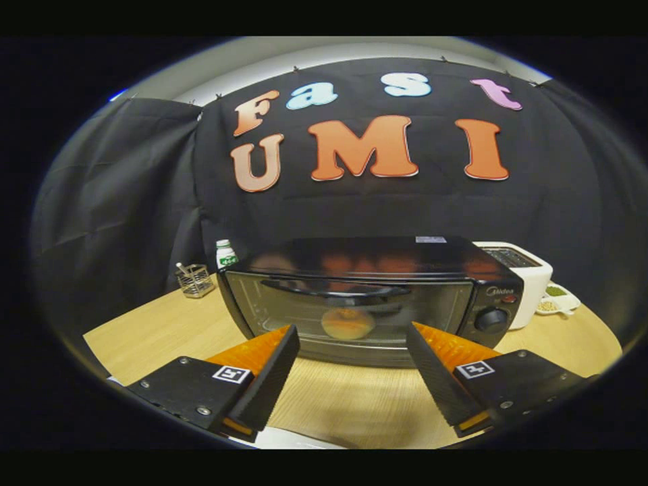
[request] Is the black toaster oven @ 378,297 in excess of 40 cm from the lens? Reply YES or NO.
[reply] NO
[request] Is pixel 468,290 in excess of 8 cm from the lens? Reply YES or NO.
[reply] YES
[request] Is the dark bar handle @ 334,289 in excess of 8 cm from the lens? Reply YES or NO.
[reply] YES
[request] Is the white toaster @ 535,286 in excess of 40 cm from the lens? Reply YES or NO.
[reply] NO
[request] Is pixel 174,233 in excess of 200 cm from the lens? Reply YES or NO.
[reply] NO
